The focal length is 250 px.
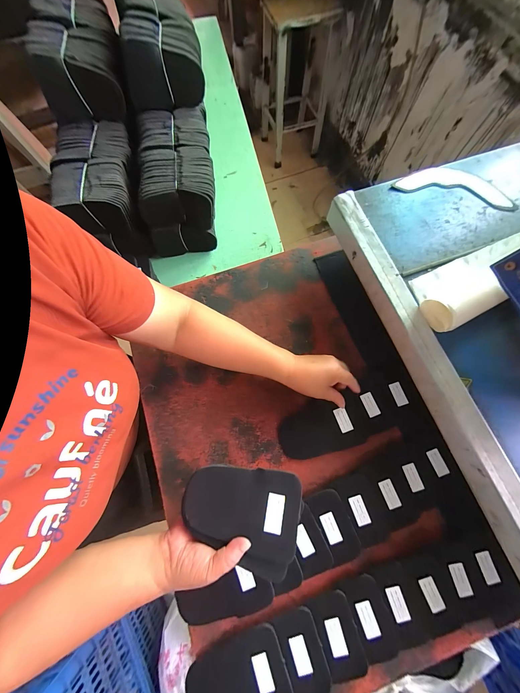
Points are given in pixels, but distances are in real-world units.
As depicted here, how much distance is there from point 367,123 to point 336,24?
407 millimetres

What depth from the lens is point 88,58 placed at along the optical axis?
1.452ft

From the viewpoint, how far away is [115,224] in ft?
1.66

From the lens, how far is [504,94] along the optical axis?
0.75 metres

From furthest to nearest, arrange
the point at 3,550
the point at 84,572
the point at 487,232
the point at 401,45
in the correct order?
1. the point at 401,45
2. the point at 487,232
3. the point at 84,572
4. the point at 3,550

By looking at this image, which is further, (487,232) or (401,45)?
(401,45)

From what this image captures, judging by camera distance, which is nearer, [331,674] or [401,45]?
[331,674]

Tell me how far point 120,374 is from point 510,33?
1355mm

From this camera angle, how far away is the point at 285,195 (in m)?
1.57

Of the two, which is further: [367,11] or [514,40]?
[367,11]

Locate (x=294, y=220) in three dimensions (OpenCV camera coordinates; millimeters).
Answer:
(228, -831, 1578)

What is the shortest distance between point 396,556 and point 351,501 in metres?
0.10

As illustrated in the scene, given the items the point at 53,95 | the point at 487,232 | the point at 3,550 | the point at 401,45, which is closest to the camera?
the point at 3,550

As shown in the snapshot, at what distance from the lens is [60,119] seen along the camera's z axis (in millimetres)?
485

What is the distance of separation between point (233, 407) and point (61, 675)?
0.79 m

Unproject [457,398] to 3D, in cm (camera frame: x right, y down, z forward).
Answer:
(26.5, 6.8, 33.2)

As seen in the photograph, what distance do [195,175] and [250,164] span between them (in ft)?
1.02

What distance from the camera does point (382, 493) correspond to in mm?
406

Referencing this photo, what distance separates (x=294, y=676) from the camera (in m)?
0.35

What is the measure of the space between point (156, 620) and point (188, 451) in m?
0.96

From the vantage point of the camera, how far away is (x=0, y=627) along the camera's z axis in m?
0.26

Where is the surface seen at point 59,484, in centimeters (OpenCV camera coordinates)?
(-18.7, 12.8, 23.4)

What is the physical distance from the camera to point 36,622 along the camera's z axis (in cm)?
26.6
